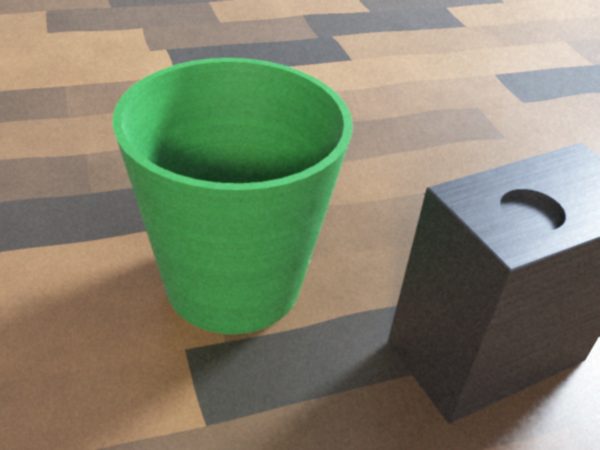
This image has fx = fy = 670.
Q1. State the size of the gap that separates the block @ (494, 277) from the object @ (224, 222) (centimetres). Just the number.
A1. 3

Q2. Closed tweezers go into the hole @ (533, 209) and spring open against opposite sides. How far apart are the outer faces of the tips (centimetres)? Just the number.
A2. 2

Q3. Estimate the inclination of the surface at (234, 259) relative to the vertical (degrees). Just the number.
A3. 8

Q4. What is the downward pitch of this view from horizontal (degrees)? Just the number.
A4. 42

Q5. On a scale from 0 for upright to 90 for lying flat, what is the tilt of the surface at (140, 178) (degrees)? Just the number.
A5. 8

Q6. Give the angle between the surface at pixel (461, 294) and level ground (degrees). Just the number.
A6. 90

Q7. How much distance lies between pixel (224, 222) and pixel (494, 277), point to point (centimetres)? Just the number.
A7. 8

